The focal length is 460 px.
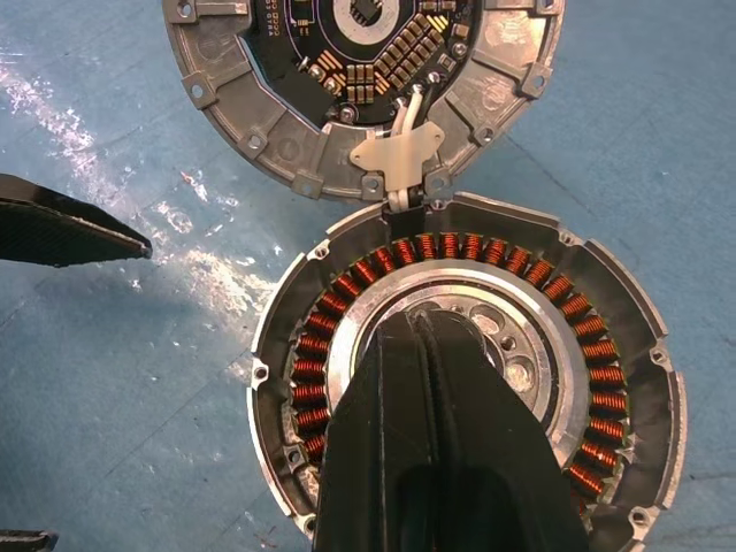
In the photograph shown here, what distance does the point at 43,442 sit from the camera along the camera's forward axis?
13.4 centimetres

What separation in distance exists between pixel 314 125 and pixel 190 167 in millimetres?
80

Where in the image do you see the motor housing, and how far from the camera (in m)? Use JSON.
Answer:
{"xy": [335, 301], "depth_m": 0.122}

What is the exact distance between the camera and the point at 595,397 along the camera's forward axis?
107 millimetres

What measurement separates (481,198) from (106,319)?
125 mm

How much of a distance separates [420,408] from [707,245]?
136mm

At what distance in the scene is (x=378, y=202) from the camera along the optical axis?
0.397 ft

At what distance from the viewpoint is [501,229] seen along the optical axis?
122 mm

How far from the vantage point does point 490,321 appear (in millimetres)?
118

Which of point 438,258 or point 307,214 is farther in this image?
point 307,214

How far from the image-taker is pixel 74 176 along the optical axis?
178 mm

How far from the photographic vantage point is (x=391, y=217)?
0.122 m

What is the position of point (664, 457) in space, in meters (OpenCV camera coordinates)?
(0.063, 0.038, 0.094)

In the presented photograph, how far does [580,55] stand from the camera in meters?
0.187

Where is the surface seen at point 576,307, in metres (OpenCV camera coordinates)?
(0.054, 0.008, 0.113)

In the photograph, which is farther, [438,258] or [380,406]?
[438,258]

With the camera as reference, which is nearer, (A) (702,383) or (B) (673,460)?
(B) (673,460)

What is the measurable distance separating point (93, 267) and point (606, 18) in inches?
9.09
